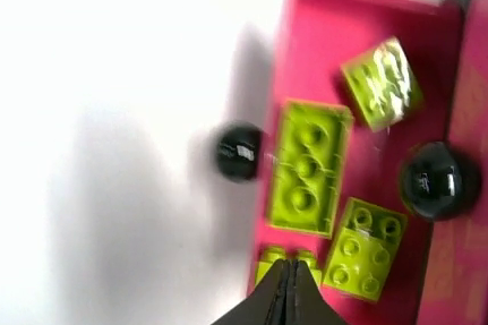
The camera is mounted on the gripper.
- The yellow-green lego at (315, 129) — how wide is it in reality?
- Approximately 3.3 cm
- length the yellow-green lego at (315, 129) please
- Approximately 6.3 cm
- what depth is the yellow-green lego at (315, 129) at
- Approximately 22.2 cm
